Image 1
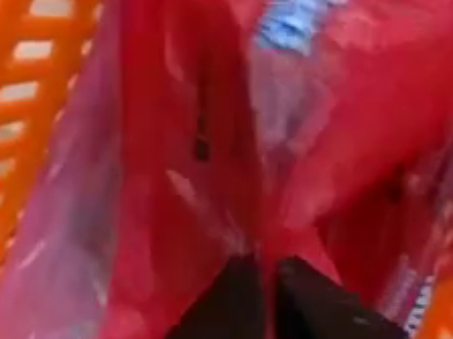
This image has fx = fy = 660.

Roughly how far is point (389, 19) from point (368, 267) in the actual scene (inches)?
1.9
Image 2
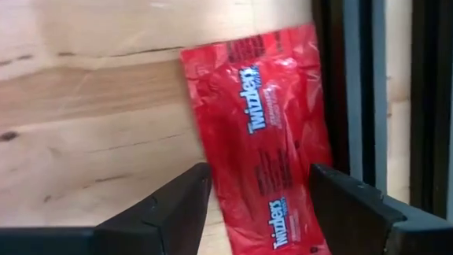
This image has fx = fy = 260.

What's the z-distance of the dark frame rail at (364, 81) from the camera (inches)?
3.8
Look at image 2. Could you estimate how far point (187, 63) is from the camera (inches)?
3.5
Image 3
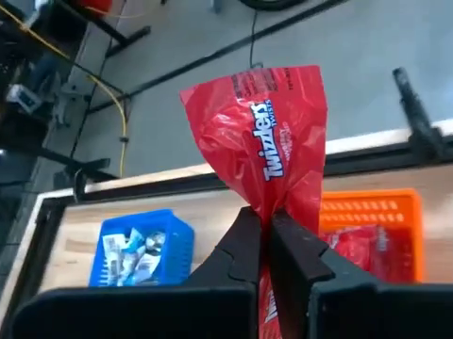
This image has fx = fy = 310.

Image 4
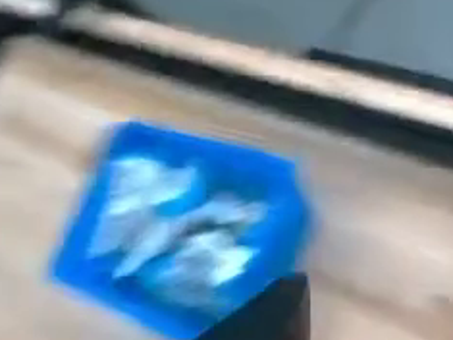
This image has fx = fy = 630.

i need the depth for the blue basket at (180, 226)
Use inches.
15.6
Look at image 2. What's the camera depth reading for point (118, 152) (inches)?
3.6
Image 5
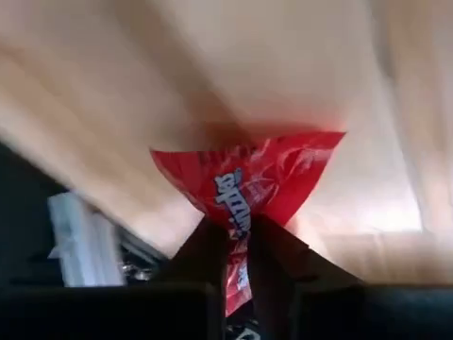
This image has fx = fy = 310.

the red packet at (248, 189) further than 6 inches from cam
no
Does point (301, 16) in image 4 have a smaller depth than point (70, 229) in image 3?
no
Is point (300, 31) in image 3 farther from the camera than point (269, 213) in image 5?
yes
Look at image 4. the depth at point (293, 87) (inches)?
16.9
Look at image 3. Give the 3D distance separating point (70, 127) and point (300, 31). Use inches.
102.6
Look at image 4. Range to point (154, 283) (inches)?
15.9
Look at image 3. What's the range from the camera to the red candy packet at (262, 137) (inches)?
4.1
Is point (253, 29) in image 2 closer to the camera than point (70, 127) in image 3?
yes
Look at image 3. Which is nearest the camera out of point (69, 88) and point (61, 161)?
point (61, 161)
